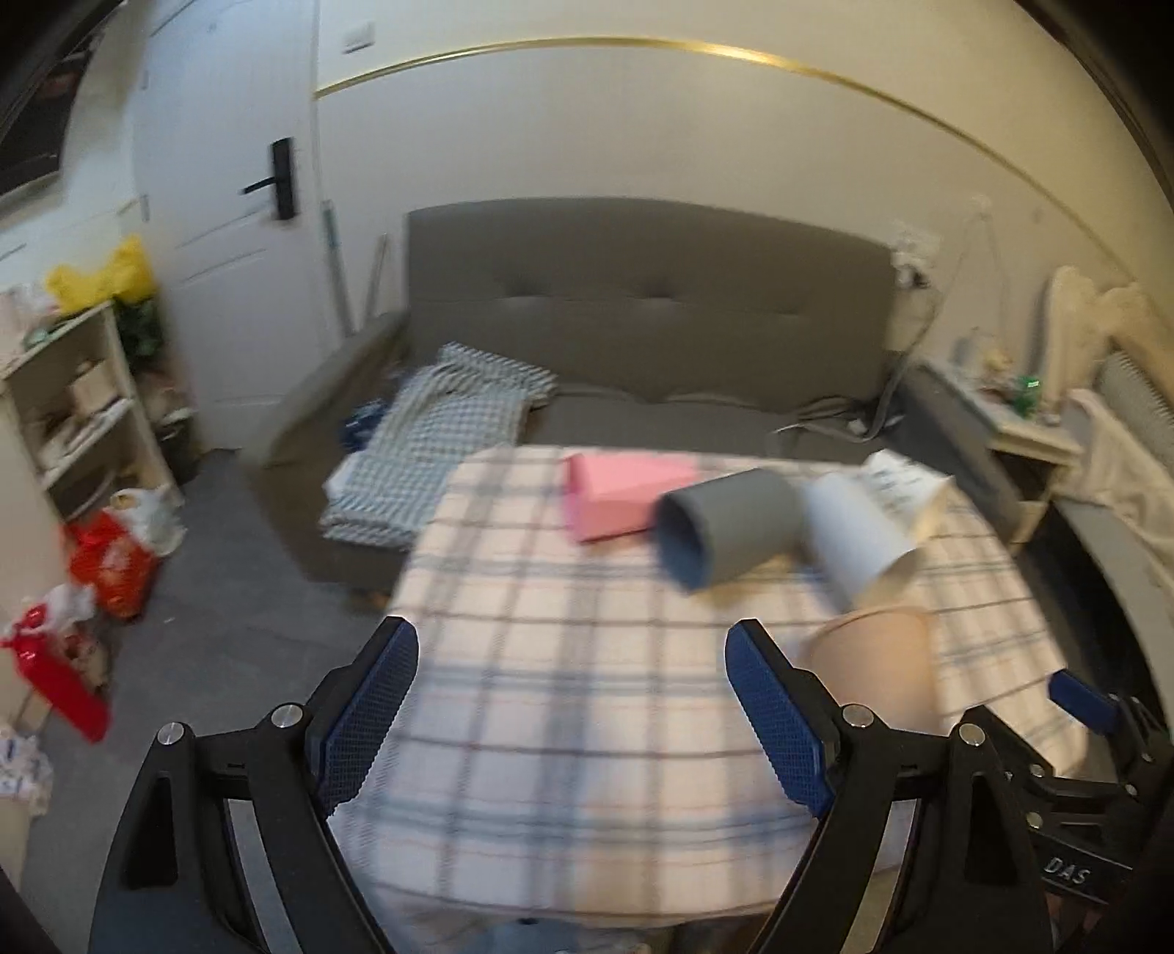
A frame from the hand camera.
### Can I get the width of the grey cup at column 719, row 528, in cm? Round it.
Something like 7 cm.

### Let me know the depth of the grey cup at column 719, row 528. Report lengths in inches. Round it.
Roughly 11 in.

